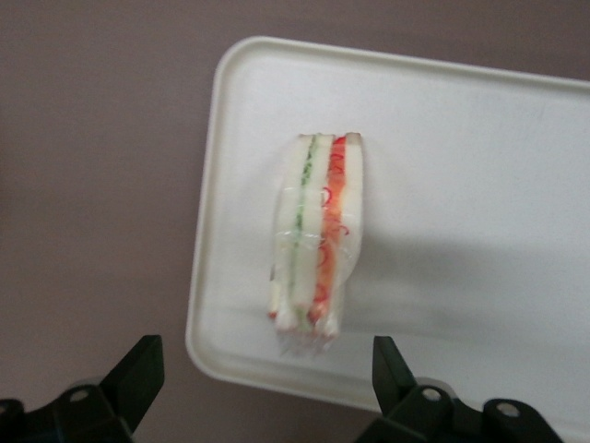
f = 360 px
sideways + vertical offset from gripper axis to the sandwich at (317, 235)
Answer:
2.4 centimetres right and 3.9 centimetres up
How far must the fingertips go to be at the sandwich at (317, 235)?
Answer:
6.9 centimetres
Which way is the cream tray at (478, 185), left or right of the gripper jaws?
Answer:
right
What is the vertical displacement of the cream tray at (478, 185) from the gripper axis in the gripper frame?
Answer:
6.5 centimetres up
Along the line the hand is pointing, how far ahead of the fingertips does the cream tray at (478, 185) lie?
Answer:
10.8 centimetres
